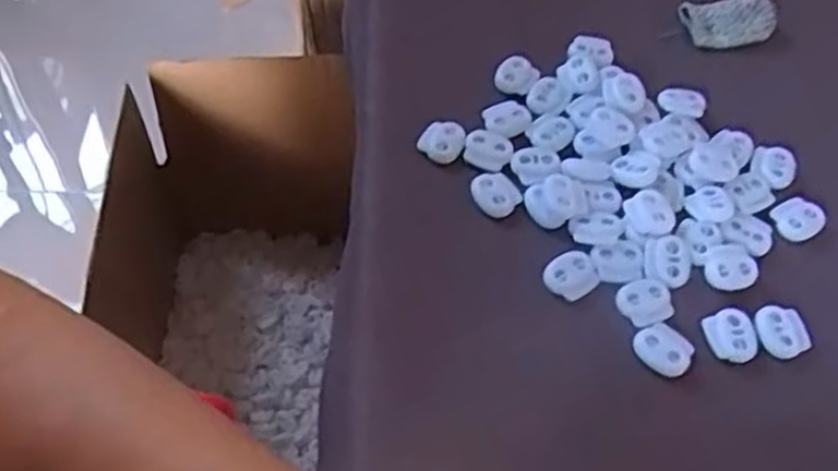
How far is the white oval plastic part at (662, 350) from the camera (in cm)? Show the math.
Edge pixels: (639, 330), (687, 370)
True size ≈ 2.5 cm
Size in pixels = √((687 − 639)² + (370 − 330)²) = 62 px
Focal length ≈ 820 px
Depth = focal length × true size ÷ size in pixels = 820 × 2.5 ÷ 62 = 33.1 cm
